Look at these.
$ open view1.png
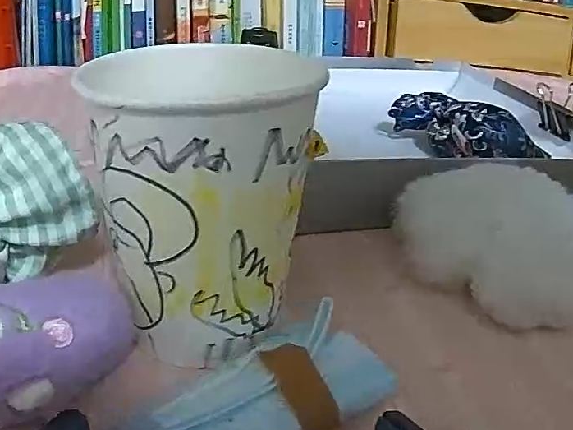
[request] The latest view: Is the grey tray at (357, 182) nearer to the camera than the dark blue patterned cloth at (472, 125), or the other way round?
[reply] the grey tray
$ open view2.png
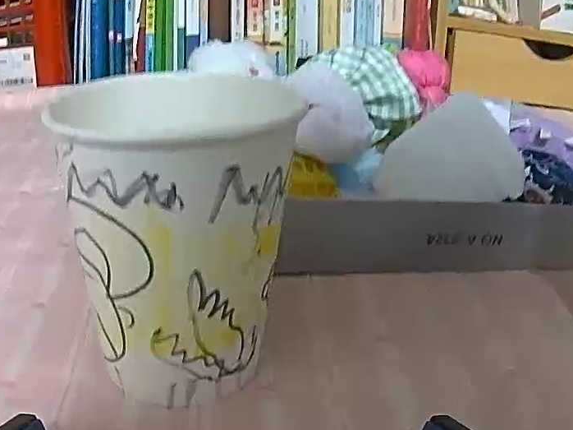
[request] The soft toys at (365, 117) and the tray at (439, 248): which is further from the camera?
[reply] the soft toys
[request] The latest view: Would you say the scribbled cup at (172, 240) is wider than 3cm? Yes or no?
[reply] yes
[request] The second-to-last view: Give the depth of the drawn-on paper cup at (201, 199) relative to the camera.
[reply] about 15.6cm
